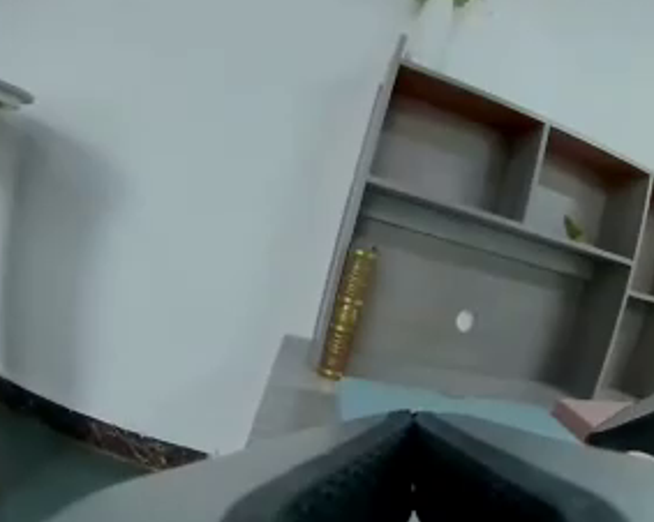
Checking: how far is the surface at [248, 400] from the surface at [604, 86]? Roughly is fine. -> Looks like 116 centimetres.
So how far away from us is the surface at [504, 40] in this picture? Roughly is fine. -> Around 64 centimetres.
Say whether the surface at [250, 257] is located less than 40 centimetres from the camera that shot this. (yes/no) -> No
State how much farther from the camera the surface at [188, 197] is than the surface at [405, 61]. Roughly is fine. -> Roughly 18 centimetres.
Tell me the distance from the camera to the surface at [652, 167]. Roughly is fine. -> Looks like 67 centimetres.
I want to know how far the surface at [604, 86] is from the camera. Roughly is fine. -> It's 64 centimetres away.
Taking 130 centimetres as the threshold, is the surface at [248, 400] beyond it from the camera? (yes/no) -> No
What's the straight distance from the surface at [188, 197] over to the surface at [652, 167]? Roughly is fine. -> ~117 centimetres
